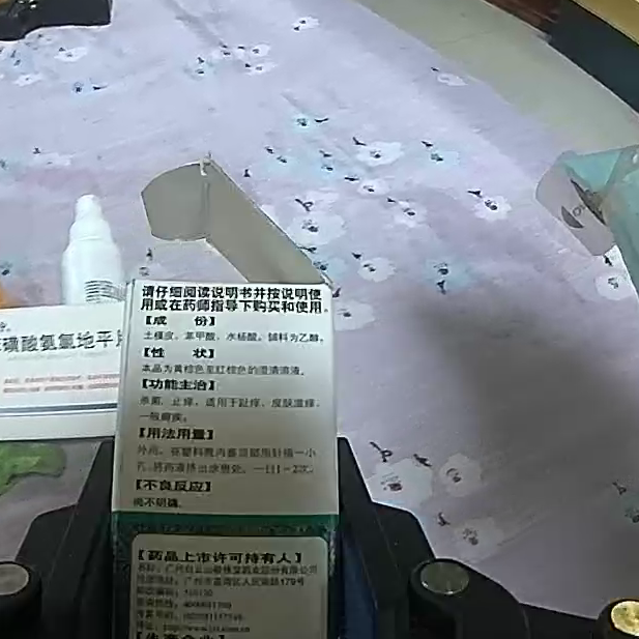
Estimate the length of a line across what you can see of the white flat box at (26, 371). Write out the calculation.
True span ~ 5.1 cm
Edge pixels: (24, 307), (30, 440)
Span in the image = sqrt((30 - 24)**2 + (440 - 307)**2) = 133 px
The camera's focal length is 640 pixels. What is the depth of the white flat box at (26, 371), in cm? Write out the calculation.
Distance = focal length * true span / span in the image = 640 * 5.1 / 133 = 24.5 cm
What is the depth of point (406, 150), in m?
0.352
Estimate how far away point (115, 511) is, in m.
0.090
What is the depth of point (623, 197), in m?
0.134
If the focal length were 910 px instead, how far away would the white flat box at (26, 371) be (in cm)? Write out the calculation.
Distance = focal length * true span / span in the image = 910 * 5.1 / 133 = 34.9 cm
